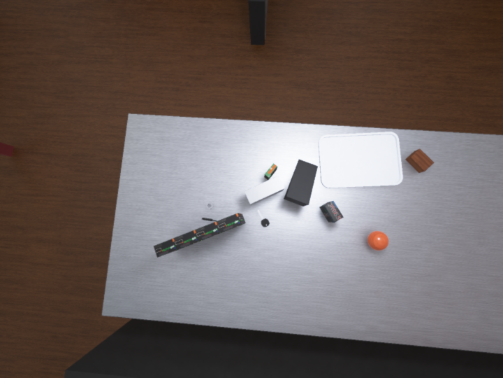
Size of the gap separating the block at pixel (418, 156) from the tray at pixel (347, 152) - 0.7 in
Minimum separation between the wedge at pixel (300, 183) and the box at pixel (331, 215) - 1.8 in
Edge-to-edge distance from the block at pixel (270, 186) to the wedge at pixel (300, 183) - 0.5 in
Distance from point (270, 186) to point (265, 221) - 4.9 in
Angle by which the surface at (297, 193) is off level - 35°
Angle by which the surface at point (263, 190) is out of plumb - 90°
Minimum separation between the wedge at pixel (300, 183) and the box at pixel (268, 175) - 2.0 in
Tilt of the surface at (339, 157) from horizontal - 0°
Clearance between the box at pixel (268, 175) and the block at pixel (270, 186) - 0.3 in
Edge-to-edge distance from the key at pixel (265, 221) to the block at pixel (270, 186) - 0.9 in
